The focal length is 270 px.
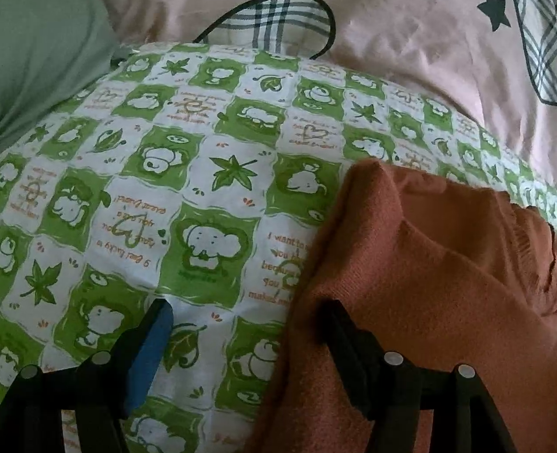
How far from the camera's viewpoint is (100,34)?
6.74 inches

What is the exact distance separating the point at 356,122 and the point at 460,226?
0.344 feet

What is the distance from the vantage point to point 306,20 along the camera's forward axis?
7.82 inches

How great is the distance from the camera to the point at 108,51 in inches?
7.17

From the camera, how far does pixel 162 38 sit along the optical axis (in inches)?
8.41

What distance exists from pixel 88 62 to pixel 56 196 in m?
0.147

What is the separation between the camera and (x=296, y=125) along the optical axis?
0.564 ft

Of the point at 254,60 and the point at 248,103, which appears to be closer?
the point at 248,103

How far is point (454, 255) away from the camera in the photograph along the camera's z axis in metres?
0.128

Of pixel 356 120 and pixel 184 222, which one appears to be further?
pixel 356 120

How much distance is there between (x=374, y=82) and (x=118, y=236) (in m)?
0.243

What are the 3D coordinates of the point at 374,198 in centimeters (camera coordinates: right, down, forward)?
(4.6, -1.4, 12.5)

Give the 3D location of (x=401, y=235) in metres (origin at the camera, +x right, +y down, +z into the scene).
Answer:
(0.064, 0.004, 0.130)

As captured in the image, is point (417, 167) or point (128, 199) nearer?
point (128, 199)

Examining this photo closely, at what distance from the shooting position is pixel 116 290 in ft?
0.339

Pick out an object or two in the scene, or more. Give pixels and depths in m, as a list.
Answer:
- small rust-orange knit sweater (448, 289): 0.118 m
- green-and-white checked cloth (164, 201): 0.127 m

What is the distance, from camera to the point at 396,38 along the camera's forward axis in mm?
193

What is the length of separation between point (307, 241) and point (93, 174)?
0.124m
